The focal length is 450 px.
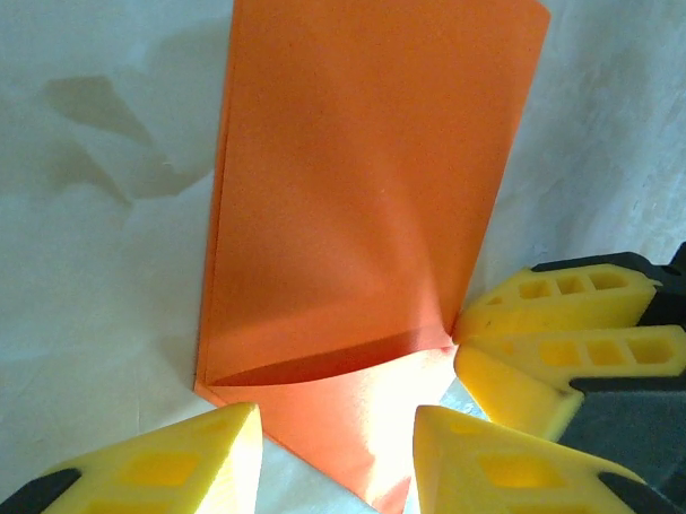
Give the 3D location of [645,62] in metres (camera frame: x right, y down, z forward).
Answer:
(0.135, -0.086, 0.200)

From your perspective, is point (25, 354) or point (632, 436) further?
point (632, 436)

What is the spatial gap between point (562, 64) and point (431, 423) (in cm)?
13.3

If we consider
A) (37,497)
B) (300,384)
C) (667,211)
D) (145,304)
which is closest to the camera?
(37,497)

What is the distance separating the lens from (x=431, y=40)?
0.11 m

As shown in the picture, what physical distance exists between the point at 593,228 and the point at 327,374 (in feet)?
0.57

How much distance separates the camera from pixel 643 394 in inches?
4.40

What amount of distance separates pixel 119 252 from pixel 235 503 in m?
0.05

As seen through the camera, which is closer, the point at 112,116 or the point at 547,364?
the point at 112,116

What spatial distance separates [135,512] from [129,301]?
36 mm

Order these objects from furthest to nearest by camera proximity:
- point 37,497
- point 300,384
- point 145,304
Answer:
point 300,384 → point 145,304 → point 37,497

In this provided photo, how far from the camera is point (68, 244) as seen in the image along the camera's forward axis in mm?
70

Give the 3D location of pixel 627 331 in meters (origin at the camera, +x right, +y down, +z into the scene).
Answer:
(0.083, 0.022, 0.130)

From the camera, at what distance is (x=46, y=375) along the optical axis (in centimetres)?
7.5

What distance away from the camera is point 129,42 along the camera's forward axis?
66mm

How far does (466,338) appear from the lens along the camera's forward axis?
0.486ft

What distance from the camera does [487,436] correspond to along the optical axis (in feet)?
0.25

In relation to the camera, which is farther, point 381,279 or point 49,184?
point 381,279

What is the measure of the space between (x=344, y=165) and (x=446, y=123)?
3.7cm

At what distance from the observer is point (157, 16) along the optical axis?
6.8 centimetres

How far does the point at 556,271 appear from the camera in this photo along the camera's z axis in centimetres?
16.4

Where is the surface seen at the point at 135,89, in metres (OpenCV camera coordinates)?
(-0.033, -0.026, 0.069)

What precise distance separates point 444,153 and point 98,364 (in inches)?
3.91
